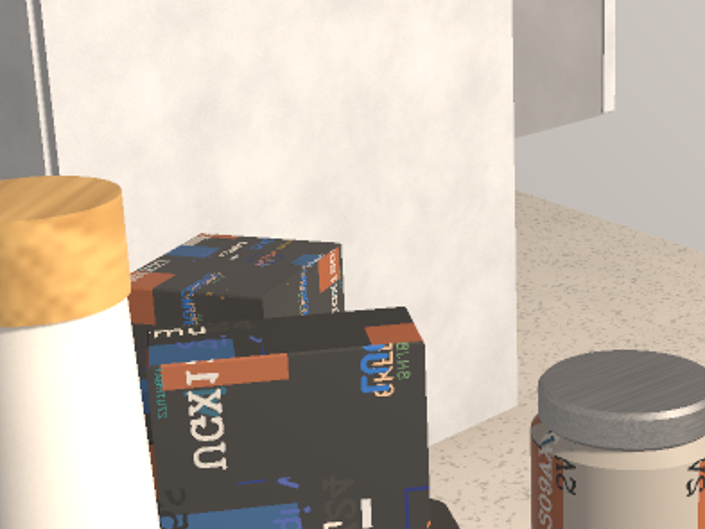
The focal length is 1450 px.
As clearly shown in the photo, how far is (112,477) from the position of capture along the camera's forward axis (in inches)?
9.49

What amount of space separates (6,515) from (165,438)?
0.253 meters

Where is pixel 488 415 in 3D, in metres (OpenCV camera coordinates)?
(0.085, 0.094, 0.897)

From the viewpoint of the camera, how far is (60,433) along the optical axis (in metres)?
0.235

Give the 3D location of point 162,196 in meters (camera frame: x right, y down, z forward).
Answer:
(-0.090, -0.032, 0.694)

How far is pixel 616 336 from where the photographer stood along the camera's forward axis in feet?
3.397

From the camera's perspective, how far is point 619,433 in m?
0.517

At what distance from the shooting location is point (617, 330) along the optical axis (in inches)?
41.18

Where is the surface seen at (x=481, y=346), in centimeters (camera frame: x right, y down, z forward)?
(7.9, 5.0, 88.0)

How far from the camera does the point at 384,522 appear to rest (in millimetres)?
511

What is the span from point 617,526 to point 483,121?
366mm

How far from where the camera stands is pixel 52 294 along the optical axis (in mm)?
228

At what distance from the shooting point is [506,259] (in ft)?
2.892

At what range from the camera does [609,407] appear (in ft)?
1.713
